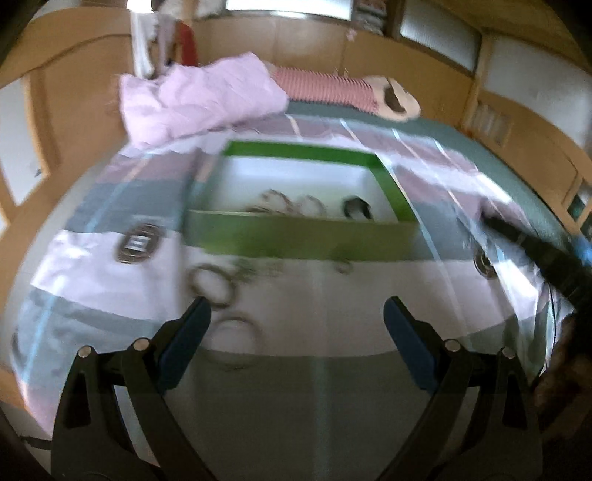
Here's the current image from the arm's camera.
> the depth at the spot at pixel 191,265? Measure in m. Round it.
About 0.26 m.
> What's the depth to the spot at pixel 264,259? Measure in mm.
The camera is 286 mm from the spot at pixel 264,259.
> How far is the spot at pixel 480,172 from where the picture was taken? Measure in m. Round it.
0.64 m.
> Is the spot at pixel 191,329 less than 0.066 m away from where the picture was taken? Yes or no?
No.
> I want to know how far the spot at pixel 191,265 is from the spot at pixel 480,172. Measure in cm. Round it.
Close to 96 cm.
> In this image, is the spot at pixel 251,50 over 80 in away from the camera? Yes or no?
No.
